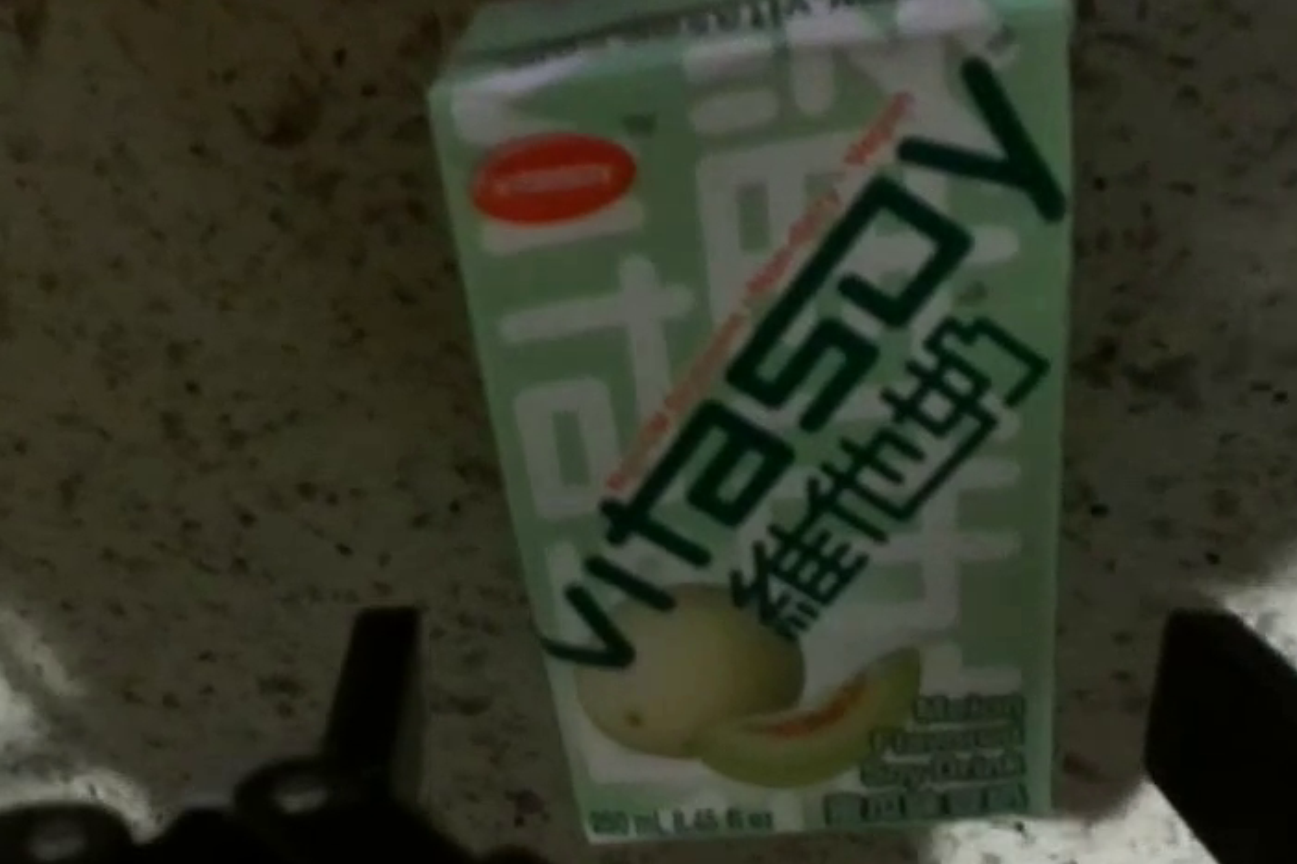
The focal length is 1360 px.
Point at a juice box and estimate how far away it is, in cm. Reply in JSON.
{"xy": [752, 139], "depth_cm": 13.8}
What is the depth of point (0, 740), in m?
0.248
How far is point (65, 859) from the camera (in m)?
0.104
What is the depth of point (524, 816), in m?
0.247
